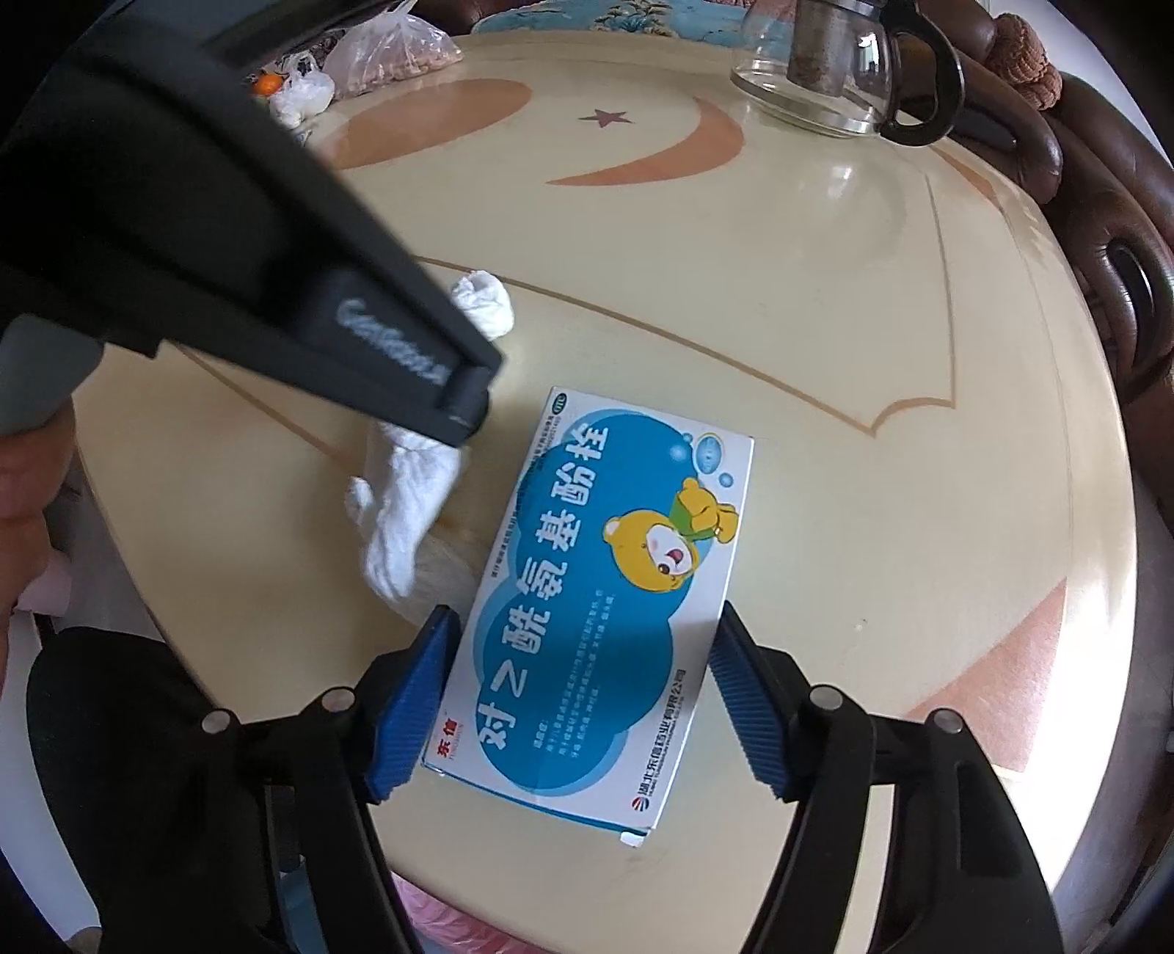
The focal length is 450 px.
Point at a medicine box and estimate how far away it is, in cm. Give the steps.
Position in the image: (587, 609)
Edges: (484, 573), (711, 648)
Size in the image = sqrt((711 - 484)^2 + (648 - 573)^2) = 239 px
Actual size: about 5.8 cm
Distance from the camera = focal length * actual size / size in the image = 450 * 5.8 / 239 = 10.9 cm
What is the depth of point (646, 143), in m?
0.230
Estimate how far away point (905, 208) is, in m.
0.208
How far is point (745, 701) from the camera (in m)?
0.084
